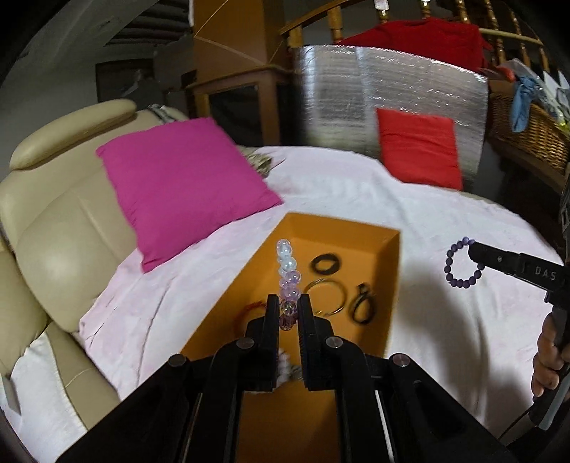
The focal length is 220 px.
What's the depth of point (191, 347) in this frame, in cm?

It's 21.5 cm away.

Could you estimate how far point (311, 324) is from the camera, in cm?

Looks like 9.2 cm.

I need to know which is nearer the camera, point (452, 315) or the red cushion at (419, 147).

Point (452, 315) is nearer.

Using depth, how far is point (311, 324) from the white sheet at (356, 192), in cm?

Somewhere around 57.3 cm.

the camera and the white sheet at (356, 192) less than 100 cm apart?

Yes.

